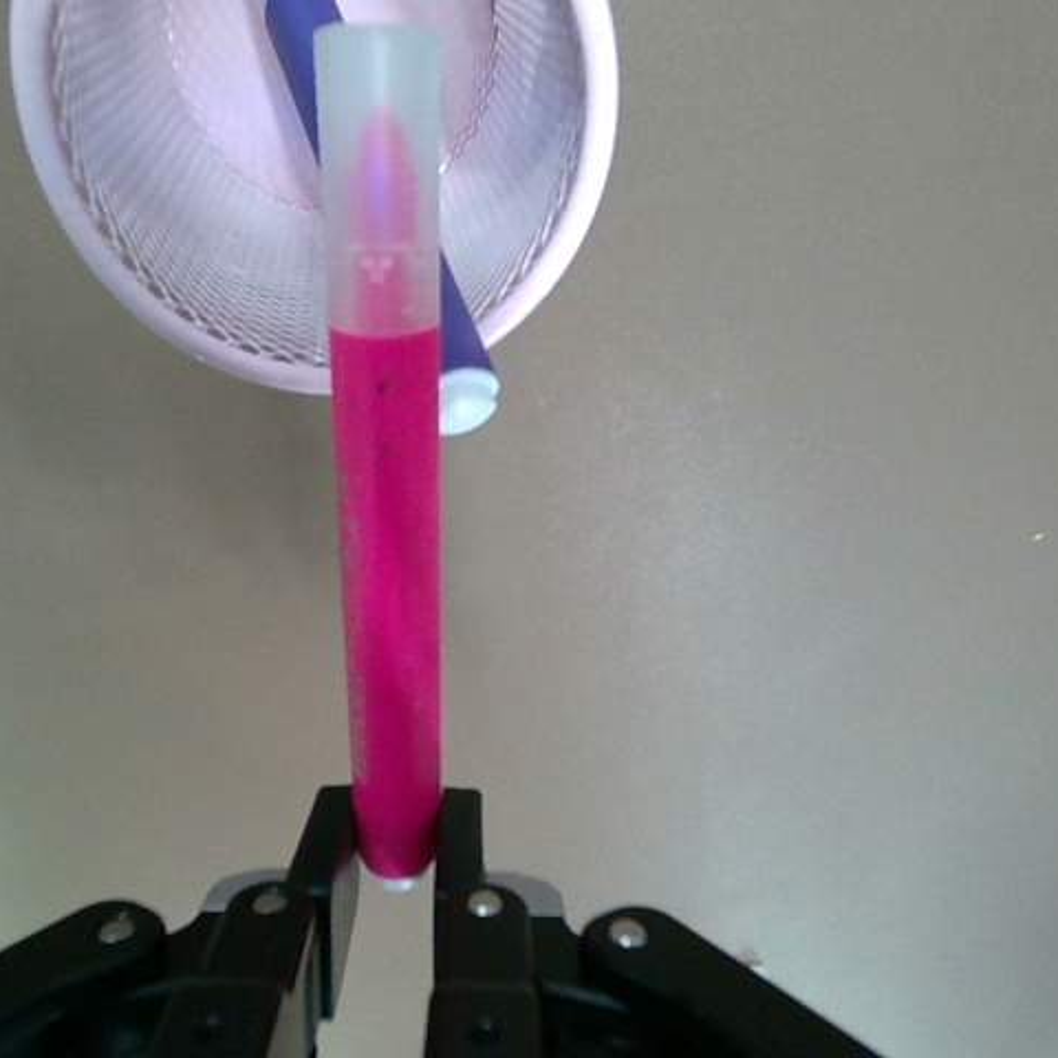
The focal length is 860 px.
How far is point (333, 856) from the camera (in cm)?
13.4
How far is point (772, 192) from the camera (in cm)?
24.2
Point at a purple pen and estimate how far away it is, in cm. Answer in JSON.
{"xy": [459, 353], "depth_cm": 13.8}
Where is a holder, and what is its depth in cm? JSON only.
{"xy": [146, 245], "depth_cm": 15.0}
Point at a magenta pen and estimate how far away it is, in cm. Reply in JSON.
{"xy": [391, 552], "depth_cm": 12.0}
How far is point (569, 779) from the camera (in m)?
0.396
